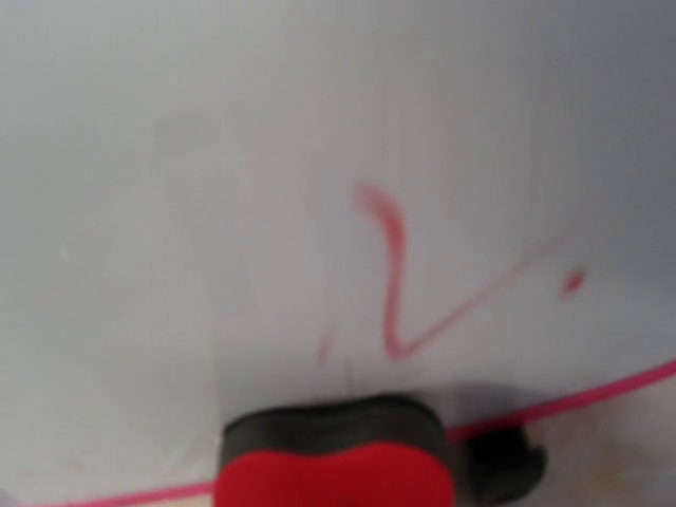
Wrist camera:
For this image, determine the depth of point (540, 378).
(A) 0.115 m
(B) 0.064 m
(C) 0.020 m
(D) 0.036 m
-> (A)
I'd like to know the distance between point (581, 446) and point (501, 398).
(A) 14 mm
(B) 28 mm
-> (B)
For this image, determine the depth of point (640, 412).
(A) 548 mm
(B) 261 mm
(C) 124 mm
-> (C)
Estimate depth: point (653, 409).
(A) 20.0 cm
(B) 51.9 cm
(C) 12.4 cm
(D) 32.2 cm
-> (C)
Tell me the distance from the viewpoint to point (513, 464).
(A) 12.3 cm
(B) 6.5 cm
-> (A)
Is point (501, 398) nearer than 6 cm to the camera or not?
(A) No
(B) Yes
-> (A)
